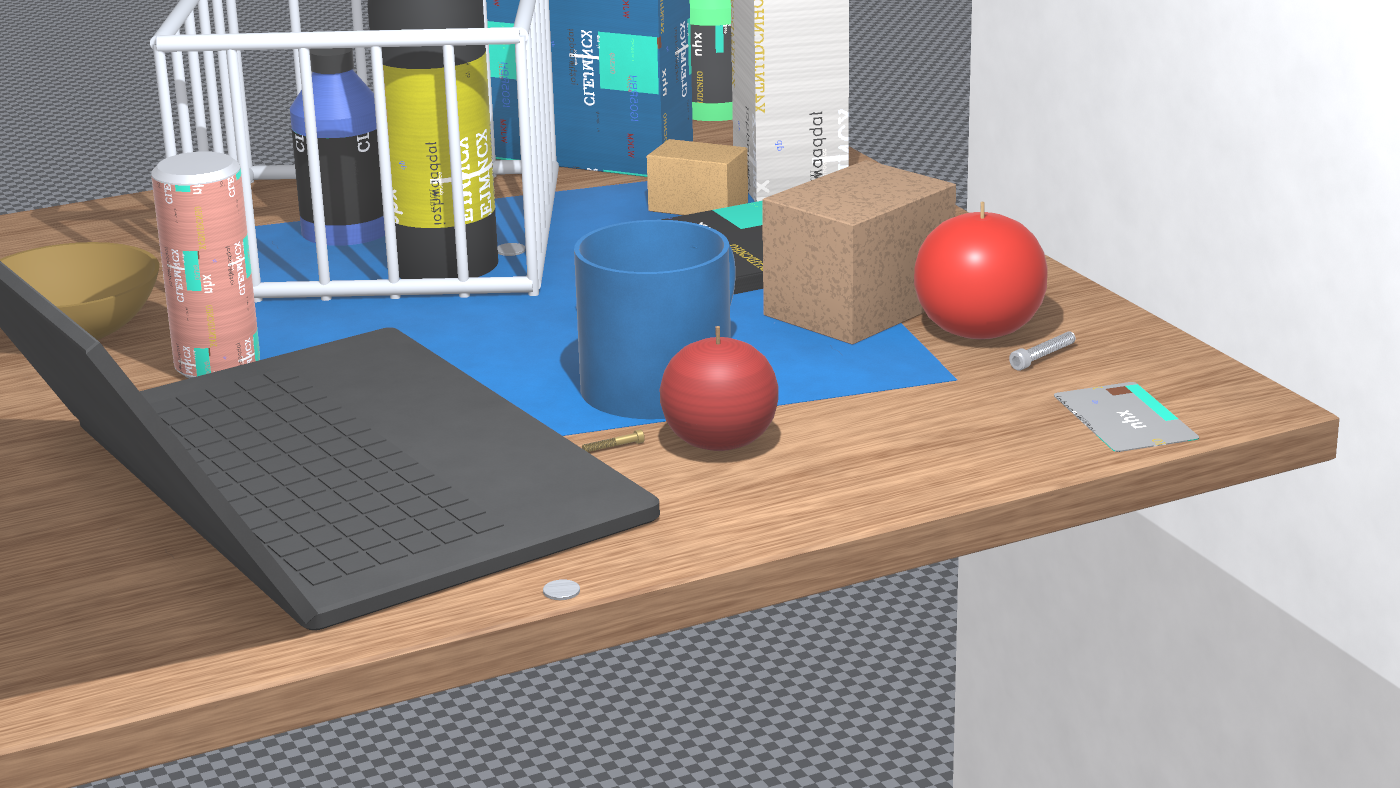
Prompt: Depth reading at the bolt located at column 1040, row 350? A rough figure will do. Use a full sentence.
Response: The camera is separated from the bolt located at column 1040, row 350 by 1.5 metres.

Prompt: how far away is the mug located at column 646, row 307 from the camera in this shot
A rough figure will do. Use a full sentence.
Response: From the lens, the mug located at column 646, row 307 is about 1.4 metres away.

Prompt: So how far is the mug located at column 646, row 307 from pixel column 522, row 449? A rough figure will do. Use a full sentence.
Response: A straight line from the mug located at column 646, row 307 to pixel column 522, row 449 would be 0.1 metres long.

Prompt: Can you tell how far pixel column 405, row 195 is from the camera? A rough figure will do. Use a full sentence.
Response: Pixel column 405, row 195 sits 1.6 metres from the camera.

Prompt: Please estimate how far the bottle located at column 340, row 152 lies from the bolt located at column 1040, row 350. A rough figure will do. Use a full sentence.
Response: Taking depth into account, the bottle located at column 340, row 152 and the bolt located at column 1040, row 350 are 0.5 metres apart.

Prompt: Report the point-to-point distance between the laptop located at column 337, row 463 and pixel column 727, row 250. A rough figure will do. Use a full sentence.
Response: Going straight from the laptop located at column 337, row 463 to pixel column 727, row 250 covers 0.3 metres.

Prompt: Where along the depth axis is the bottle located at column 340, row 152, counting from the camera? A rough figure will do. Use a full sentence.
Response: The bottle located at column 340, row 152 is at a depth of 1.7 metres.

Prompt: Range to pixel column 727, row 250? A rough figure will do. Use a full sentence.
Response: In this image, the depth of pixel column 727, row 250 is roughly 1.4 metres.

